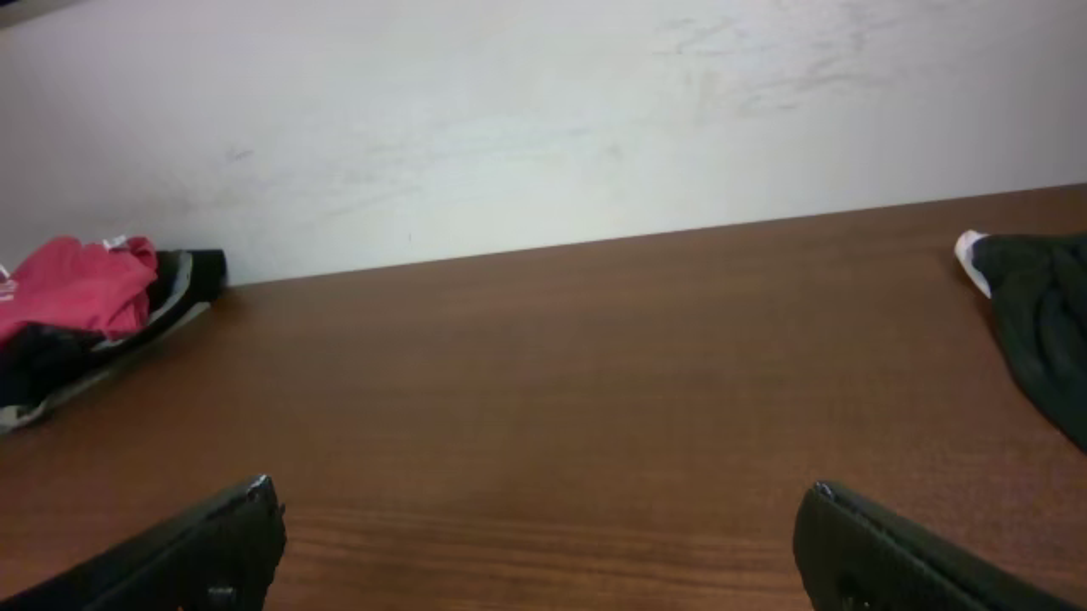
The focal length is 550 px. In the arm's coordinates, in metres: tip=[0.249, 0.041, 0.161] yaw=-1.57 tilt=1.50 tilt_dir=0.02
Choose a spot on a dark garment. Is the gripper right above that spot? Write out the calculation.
Dark garment: at (1031, 269)
Going straight down, the gripper lands: below the picture
Error right in the picture ≈ 0.310 m
Error up in the picture ≈ 0.276 m
Picture right, in the arm's axes = (cos(yaw), sin(yaw)) = (cos(-1.57), sin(-1.57)) = (0.001, -1.000)
Picture up, in the arm's axes = (-sin(yaw), cos(yaw)) = (1.000, 0.001)
Move = error right × picture right + error up × picture up = 0.310 × (0.001, -1.000) + 0.276 × (1.000, 0.001) = (0.276, -0.310) m
New position = tip + move = (0.249, 0.041) + (0.276, -0.310) = (0.525, -0.269) m
Distance to move = √(0.276² + (-0.310)²) = 0.415 m
Lined up (within 0.02 m)? 0.415 ≥ 0.02, so no
